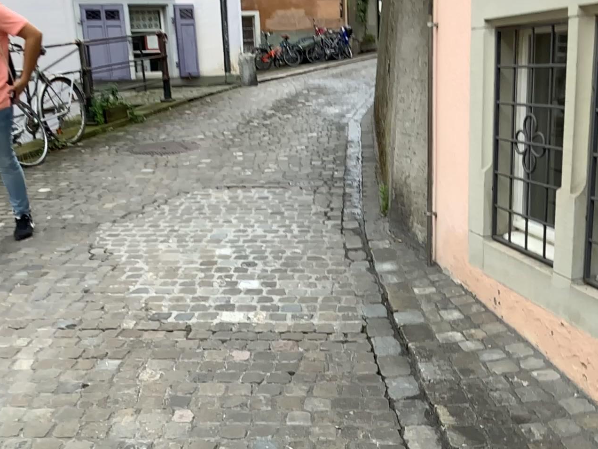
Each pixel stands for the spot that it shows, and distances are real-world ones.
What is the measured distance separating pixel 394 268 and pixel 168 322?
1.15 meters

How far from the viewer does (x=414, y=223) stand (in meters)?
4.12

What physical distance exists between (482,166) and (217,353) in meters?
1.39

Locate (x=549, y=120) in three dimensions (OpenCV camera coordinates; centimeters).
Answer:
(96, -40, 290)

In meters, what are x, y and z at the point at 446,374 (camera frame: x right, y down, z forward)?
(0.54, 0.55, 2.72)

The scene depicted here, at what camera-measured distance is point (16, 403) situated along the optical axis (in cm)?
269

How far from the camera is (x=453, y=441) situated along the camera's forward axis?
2.35m

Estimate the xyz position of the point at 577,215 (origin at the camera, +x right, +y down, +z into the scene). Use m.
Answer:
(0.97, -0.03, 2.60)

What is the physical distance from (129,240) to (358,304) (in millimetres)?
1639

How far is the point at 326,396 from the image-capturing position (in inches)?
106

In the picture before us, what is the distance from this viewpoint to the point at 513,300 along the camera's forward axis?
3026 mm

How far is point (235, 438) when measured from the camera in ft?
8.04

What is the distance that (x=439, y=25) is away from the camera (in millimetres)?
3443

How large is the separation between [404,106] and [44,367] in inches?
94.5

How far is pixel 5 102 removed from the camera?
4.38 m

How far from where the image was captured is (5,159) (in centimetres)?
458
